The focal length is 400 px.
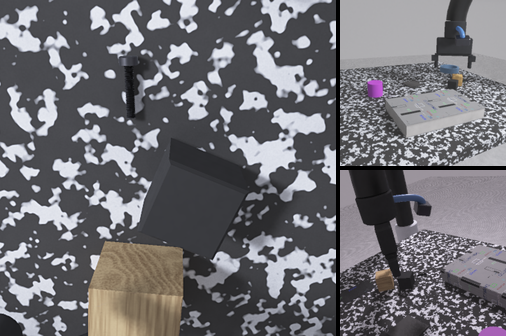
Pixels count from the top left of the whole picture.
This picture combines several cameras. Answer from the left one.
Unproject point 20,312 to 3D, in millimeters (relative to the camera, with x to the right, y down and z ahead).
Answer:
(-77, 75, 205)

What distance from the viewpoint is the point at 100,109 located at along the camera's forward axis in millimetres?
168

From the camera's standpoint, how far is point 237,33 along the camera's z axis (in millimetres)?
156

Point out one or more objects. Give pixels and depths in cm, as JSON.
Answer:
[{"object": "bolt", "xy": [128, 82], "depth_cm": 15.8}, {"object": "cube", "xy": [192, 199], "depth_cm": 14.6}]

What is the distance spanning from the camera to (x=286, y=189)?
17.8 centimetres

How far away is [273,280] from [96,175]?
0.324ft

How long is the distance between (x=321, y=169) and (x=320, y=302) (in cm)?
7.0

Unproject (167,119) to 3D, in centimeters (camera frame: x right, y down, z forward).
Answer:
(0.0, -2.1, 16.9)

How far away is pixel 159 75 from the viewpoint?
163 mm

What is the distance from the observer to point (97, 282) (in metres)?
0.16

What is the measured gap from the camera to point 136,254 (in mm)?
180

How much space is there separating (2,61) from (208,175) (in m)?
0.10

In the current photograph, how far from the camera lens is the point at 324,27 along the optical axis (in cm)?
15.5

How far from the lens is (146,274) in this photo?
0.17 m

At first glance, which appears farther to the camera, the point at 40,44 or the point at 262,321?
the point at 262,321

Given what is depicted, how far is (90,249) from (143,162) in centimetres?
5.1
